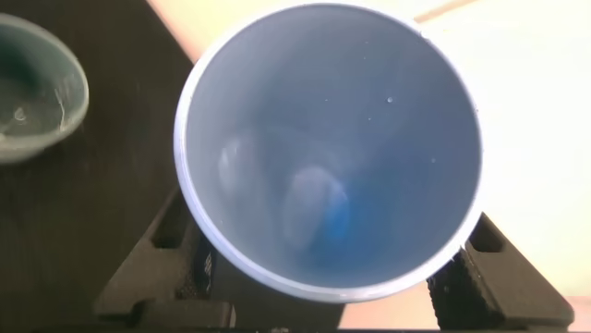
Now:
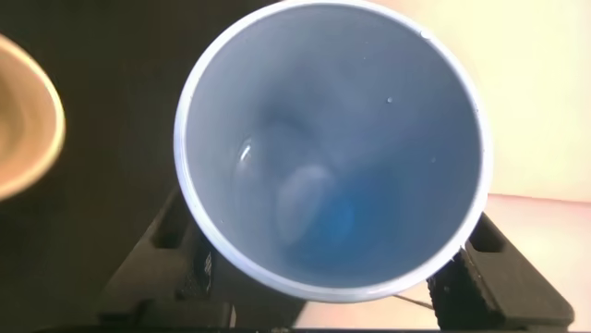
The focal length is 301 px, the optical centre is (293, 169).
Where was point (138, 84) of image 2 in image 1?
[95, 269]
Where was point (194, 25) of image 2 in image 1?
[153, 187]
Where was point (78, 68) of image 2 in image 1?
[27, 279]
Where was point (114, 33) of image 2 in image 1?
[68, 228]
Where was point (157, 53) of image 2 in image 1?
[115, 229]
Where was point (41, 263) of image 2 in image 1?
out of view
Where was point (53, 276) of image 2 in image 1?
out of view
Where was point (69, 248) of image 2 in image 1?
out of view
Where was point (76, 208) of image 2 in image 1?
out of view
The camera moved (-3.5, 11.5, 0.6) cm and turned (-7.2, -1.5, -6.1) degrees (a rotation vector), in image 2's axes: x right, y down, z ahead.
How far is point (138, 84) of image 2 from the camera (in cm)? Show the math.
Same point in image 1: (95, 269)
Lens distortion: small
Without the rotation = (95, 269) rotated by (7.2, 1.5, 6.1) degrees = (104, 207)
Shift in y = 207 - 84 = 123 px
Pixels from centre = 207 - 169 = 38 px
Depth = (focal length * move down - pixels from centre * move ahead) / shift = (301 * 11.5 - 38 * 0.6) / 123 = (3461.5 - 22.8) / 123 = 3438.7 / 123 = 28.0 cm
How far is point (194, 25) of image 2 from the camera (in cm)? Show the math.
Same point in image 1: (153, 187)
Lens distortion: small
Without the rotation = (153, 187) rotated by (7.2, 1.5, 6.1) degrees = (163, 135)
Shift in y = 135 - 25 = 110 px
Pixels from centre = 135 - 169 = -34 px
Depth = (focal length * move down - pixels from centre * move ahead) / shift = (301 * 11.5 - (-34) * 0.6) / 110 = (3461.5 - (-20.4)) / 110 = 3481.9 / 110 = 31.7 cm
